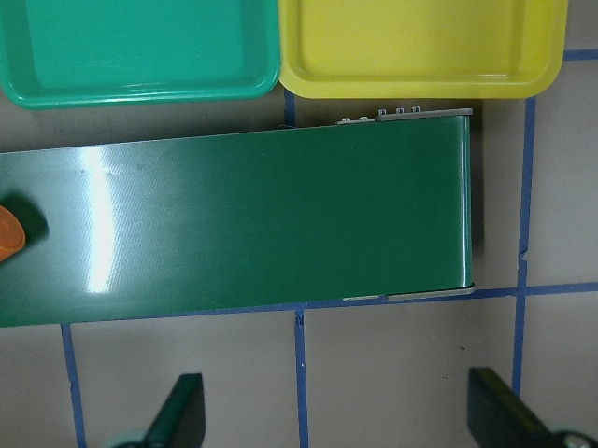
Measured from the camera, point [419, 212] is 374 mm away.
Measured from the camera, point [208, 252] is 374 mm away.
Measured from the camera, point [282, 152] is 361 mm away.
